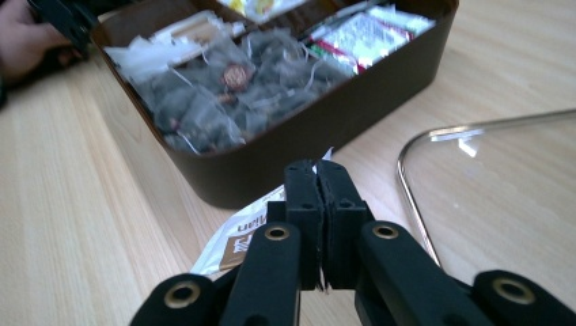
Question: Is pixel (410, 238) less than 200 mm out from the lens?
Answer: Yes

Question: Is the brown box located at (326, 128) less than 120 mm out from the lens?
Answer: No

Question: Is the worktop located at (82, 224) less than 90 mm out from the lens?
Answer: No

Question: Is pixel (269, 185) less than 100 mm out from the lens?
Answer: No

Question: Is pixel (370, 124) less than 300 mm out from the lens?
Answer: Yes

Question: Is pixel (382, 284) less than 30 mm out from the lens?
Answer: No

